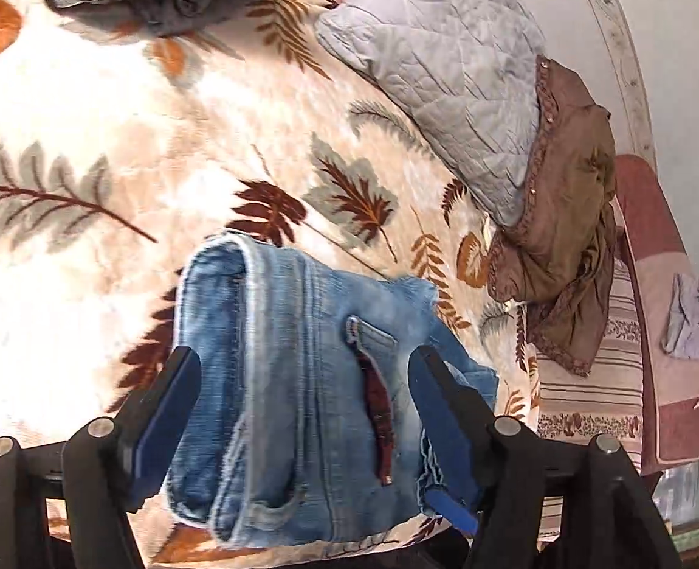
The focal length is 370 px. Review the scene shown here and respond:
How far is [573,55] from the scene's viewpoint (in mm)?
756

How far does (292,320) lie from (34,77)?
0.677ft

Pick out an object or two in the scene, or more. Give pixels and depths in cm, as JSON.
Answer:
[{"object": "brown garment", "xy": [559, 219], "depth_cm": 60.5}, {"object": "grey quilted pillow", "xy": [451, 49], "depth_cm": 44.5}, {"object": "leaf-patterned blanket", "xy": [18, 158], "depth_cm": 12.5}]

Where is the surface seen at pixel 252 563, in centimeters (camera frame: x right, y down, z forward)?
(-6.2, 20.9, 21.3)

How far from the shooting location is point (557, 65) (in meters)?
0.559

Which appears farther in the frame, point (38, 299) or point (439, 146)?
point (439, 146)

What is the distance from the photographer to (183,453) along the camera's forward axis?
0.169 metres

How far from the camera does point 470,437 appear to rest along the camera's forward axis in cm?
7.8

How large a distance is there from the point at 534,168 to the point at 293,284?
0.550 m

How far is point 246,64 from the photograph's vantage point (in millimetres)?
284

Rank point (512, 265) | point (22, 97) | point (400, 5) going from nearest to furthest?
point (22, 97)
point (400, 5)
point (512, 265)

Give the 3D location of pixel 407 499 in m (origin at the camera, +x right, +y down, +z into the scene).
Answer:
(0.047, 0.160, 0.243)

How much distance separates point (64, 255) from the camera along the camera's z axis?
0.143m

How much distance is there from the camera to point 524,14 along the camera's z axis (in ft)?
1.624

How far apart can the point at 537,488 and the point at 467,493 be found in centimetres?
1.7

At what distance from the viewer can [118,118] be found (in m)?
0.172

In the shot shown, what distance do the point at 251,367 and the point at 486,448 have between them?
0.365 feet

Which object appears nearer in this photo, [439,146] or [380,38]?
[380,38]
